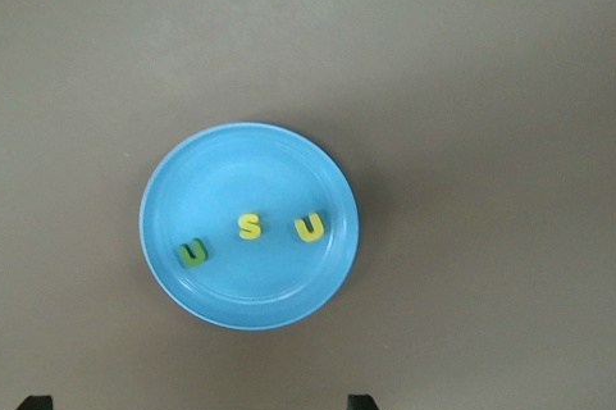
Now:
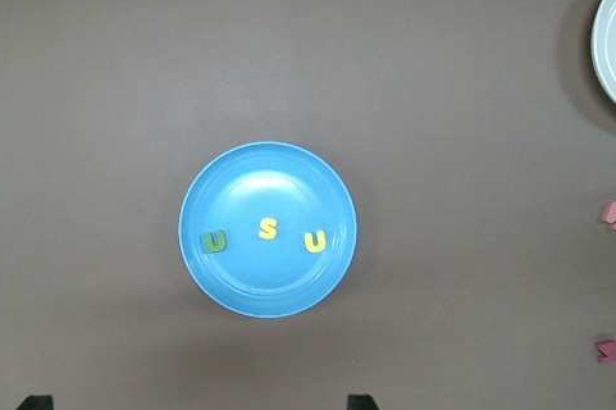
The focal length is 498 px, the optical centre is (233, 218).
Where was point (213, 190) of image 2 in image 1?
[173, 194]
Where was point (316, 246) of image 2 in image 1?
[312, 233]
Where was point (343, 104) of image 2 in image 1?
[311, 48]
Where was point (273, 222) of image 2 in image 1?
[253, 217]
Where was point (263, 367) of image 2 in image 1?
[280, 372]
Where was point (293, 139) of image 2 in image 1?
[257, 108]
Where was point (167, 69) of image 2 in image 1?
[79, 58]
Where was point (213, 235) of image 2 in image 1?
[188, 246]
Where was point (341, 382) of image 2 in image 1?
[373, 373]
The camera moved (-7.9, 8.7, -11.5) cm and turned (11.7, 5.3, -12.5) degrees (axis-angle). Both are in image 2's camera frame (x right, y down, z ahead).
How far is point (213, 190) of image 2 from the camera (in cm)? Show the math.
In image 1: (173, 194)
Lens distortion: small
Corrected for the turn = (173, 194) rotated by (-11.7, -5.3, 12.5) degrees = (121, 278)
Shift in x = 121 - 213 = -92 px
Pixels from centre = 121 - 233 = -112 px
Depth = (focal length * move right - pixels from centre * move ahead) / shift = (498 * (-7.9) - (-112) * (-11.5)) / (-92) = (-3934.2 - 1288) / (-92) = -5222.2 / (-92) = 56.8 cm
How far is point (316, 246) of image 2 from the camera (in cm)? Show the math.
In image 1: (312, 233)
Lens distortion: small
Corrected for the turn = (312, 233) rotated by (-11.7, -5.3, 12.5) degrees = (251, 348)
Shift in y = 348 - 246 = 102 px
Pixels from centre = 348 - 218 = 130 px
Depth = (focal length * move down - pixels from centre * move ahead) / shift = (498 * 8.7 - 130 * (-11.5)) / 102 = (4332.6 - (-1495)) / 102 = 5827.6 / 102 = 57.1 cm
